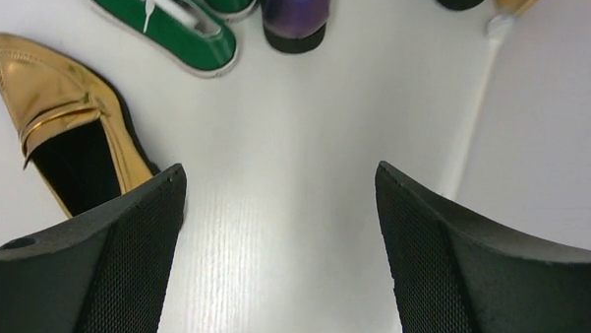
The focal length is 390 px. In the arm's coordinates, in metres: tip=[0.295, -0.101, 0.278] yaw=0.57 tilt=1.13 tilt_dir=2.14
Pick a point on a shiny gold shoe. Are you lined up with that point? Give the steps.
Shiny gold shoe: at (70, 116)
Where the gripper would land, going straight down: (283, 203)
Error right in the image ~ -0.197 m
Error up in the image ~ 0.076 m
Image right, in the arm's axes = (cos(yaw), sin(yaw)) = (cos(0.57), sin(0.57)) = (0.842, 0.540)
Image up, in the arm's axes = (-sin(yaw), cos(yaw)) = (-0.540, 0.842)
Move = error right * image right + error up * image up = -0.197 * (0.842, 0.540) + 0.076 * (-0.540, 0.842) = (-0.207, -0.042) m
Target = tip + move = (0.295, -0.101) + (-0.207, -0.042) = (0.088, -0.143) m
Length of the move = sqrt((-0.207)**2 + (-0.042)**2) = 0.211 m
Lined up (within 0.02 m)? 0.211 >= 0.02, so no
